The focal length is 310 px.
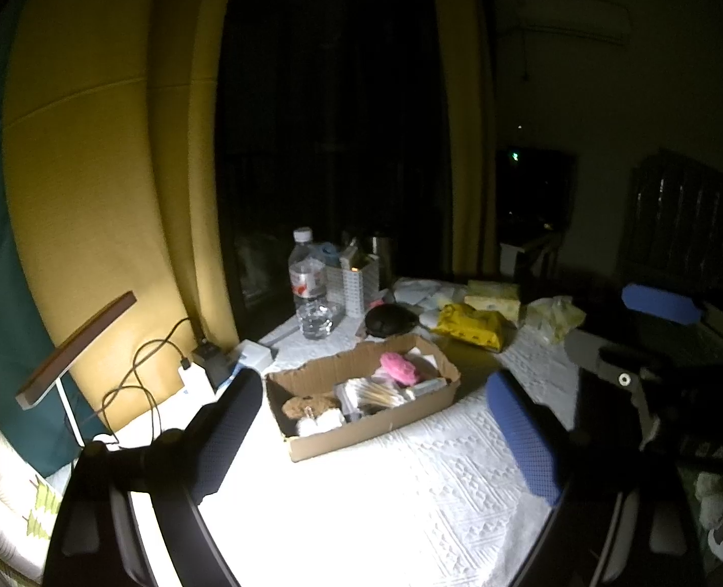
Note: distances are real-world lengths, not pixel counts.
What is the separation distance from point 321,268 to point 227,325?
202 millimetres

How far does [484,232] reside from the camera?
1058mm

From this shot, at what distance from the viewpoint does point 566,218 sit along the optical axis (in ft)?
5.658

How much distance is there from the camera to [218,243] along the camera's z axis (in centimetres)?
43.1

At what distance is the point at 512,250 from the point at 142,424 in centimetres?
135.2

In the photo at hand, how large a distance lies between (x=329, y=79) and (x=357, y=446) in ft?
2.595

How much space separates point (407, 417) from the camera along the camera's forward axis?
0.406 metres

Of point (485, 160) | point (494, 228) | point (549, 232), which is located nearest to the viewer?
point (485, 160)

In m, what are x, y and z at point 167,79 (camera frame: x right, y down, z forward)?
(-0.246, -0.265, 0.262)

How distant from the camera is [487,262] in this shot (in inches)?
44.41

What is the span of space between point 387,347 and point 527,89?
205.3 cm

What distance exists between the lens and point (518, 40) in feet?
4.505

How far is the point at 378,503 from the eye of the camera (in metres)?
0.312

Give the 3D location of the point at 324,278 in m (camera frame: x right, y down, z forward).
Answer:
(-0.070, -0.027, 0.579)

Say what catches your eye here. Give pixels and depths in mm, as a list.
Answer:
- shallow cardboard box (374, 424): 380 mm
- brown furry toy (305, 406): 405 mm
- pink plush toy (400, 367): 442 mm

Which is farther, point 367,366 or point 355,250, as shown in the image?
point 355,250

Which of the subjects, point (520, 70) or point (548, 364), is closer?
point (548, 364)

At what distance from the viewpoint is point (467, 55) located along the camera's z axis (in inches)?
27.96
